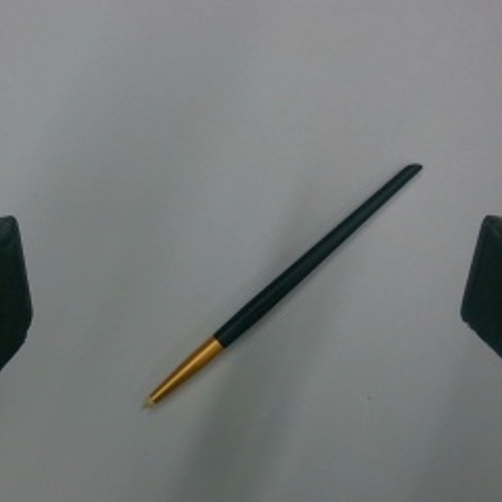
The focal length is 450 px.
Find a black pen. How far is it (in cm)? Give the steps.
Location: (293, 277)
Edges: (146, 406), (417, 165)
Apparent size = √((417 - 146)² + (406 - 165)²) = 363 px
True size ≈ 14.8 cm
Distance from the camera = focal length · true size / apparent size = 450 · 14.8 / 363 = 18.3 cm
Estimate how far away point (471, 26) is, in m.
0.192
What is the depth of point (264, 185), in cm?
19.2
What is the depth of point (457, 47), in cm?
19.2
